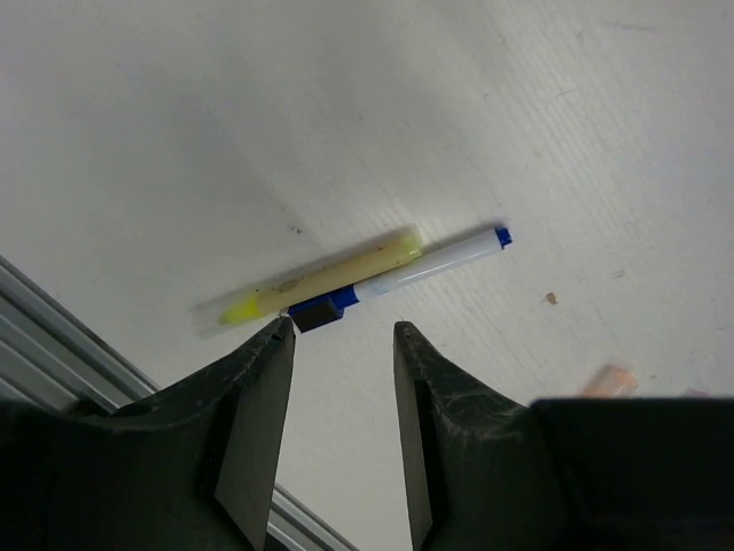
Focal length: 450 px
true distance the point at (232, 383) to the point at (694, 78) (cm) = 18.0
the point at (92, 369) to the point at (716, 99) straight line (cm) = 32.2
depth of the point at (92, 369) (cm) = 26.2
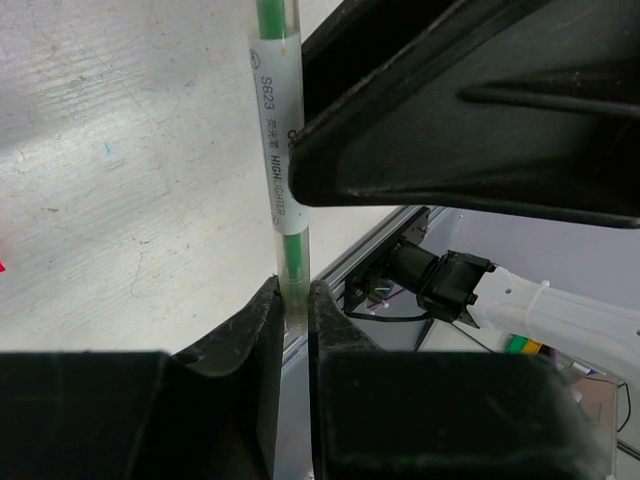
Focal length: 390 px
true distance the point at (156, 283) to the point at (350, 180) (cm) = 22.3
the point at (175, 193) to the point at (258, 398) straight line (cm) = 18.9
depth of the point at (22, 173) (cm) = 17.3
